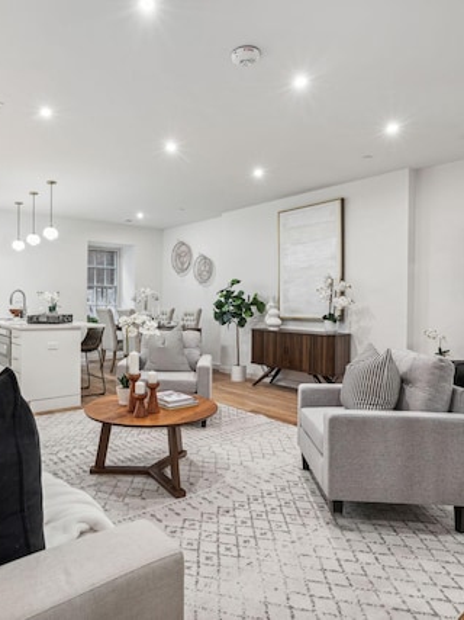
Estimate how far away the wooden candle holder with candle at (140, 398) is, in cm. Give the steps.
Opposite edges: (140, 380), (140, 417)
Actual size: about 23.9 cm
Size in pixels = 417 - 380 = 37 px
Focal length: about 430 px
Distance = focal length * actual size / size in pixels = 430 * 23.9 / 37 = 277.8 cm
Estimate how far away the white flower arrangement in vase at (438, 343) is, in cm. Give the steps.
Opposite edges: (430, 329), (447, 357)
Actual size: about 34.2 cm
Size in pixels = sqrt((447 - 430)^2 + (357 - 329)^2) = 33 px
Distance = focal length * actual size / size in pixels = 430 * 34.2 / 33 = 445.6 cm
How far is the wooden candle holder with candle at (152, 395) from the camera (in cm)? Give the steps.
Opposite edges: (152, 371), (154, 413)
Actual size: about 28.1 cm
Size in pixels = sqrt((154 - 152)^2 + (413 - 371)^2) = 42 px
Distance = focal length * actual size / size in pixels = 430 * 28.1 / 42 = 287.7 cm
